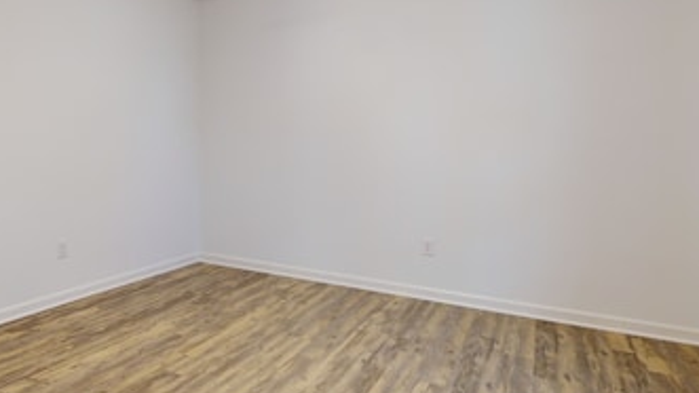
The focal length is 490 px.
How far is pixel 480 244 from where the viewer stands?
3997 mm

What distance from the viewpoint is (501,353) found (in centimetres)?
316

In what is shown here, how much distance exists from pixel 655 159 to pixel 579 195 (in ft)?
1.46

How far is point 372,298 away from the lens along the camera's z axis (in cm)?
404

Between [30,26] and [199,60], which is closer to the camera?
[30,26]

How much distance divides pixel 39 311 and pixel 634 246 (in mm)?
4008

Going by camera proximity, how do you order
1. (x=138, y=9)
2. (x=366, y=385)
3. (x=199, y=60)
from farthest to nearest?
1. (x=199, y=60)
2. (x=138, y=9)
3. (x=366, y=385)

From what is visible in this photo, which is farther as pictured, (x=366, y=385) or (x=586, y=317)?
(x=586, y=317)

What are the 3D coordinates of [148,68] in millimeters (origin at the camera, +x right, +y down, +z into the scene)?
(-1859, -1174, 4106)

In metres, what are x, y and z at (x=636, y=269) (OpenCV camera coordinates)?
(1.71, 0.46, 3.68)

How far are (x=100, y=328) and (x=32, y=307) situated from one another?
2.04 ft

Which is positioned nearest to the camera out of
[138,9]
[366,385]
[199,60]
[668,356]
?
[366,385]

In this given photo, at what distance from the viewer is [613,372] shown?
3.03 meters

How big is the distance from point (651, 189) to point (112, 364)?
136 inches

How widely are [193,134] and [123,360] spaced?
2785mm

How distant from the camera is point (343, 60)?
4288mm

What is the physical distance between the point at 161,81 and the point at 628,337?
4.02 m

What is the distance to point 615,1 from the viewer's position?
364 cm

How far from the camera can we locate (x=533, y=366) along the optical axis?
9.94 ft

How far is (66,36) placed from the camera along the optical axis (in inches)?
126

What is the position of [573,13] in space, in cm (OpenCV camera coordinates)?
(138, -122, 372)

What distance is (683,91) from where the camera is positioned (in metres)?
3.56

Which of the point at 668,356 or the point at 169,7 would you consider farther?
the point at 169,7
